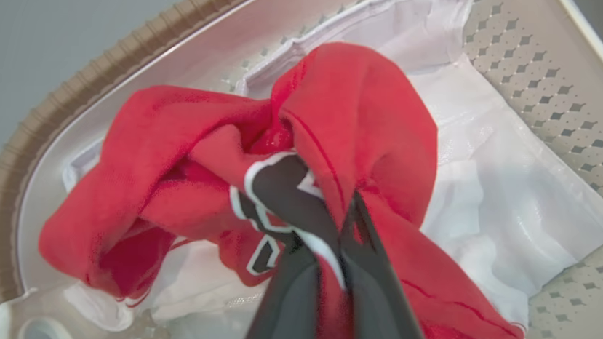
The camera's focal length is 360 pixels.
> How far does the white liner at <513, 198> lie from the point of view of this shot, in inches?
8.8 in
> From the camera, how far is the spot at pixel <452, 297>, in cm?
11.0 cm
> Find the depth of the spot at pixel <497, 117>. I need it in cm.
24.0 cm
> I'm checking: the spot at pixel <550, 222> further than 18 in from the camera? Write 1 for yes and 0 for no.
0
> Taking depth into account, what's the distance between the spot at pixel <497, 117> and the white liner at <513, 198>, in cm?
5.8 cm
